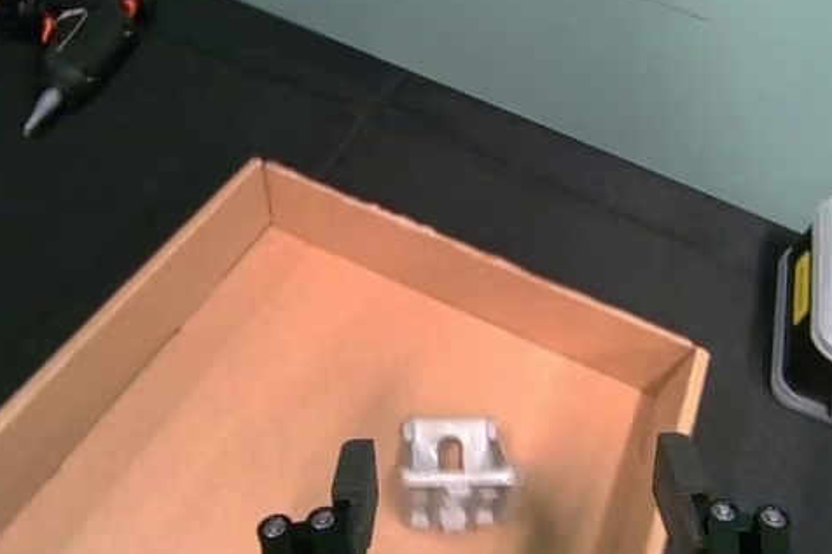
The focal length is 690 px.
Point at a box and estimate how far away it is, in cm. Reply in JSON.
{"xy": [303, 318], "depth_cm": 29.0}
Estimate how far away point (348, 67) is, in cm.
40.5
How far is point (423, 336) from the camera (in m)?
0.292
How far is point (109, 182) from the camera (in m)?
0.325
